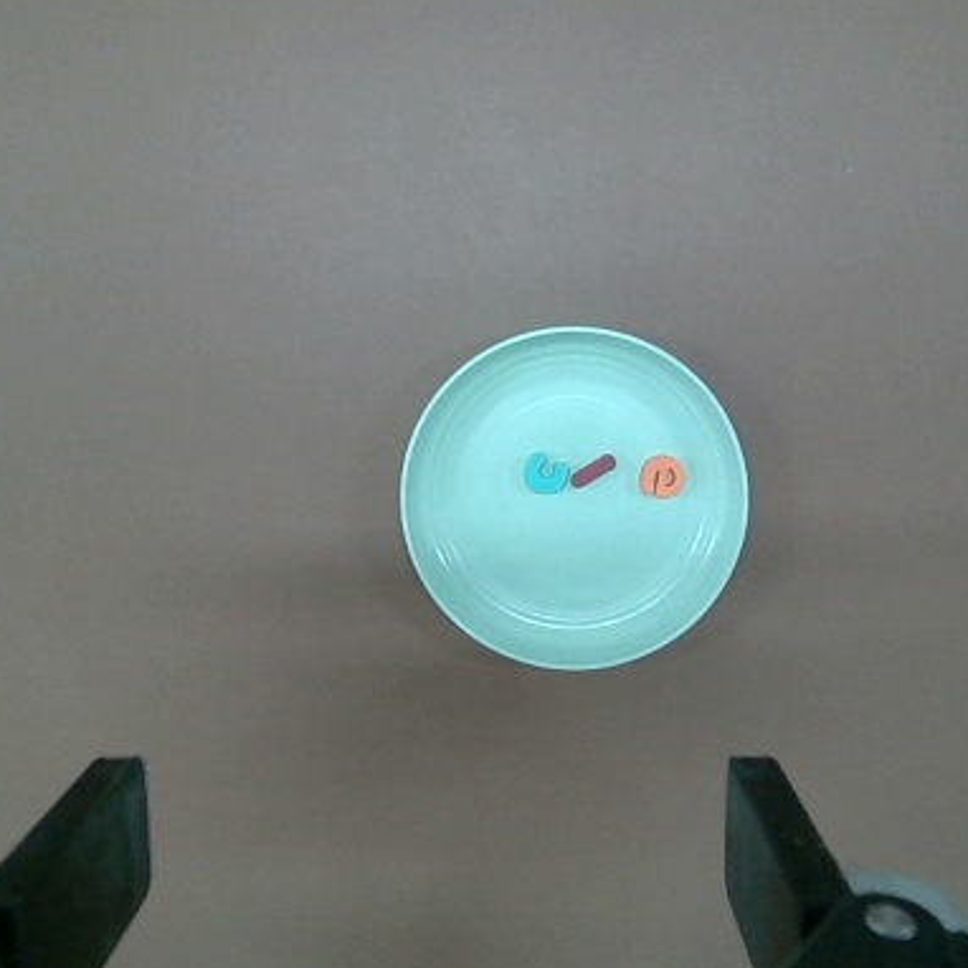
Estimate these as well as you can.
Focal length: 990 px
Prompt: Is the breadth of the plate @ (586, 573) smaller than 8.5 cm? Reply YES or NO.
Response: NO

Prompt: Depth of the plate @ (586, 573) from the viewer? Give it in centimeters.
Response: approx. 57.9 cm

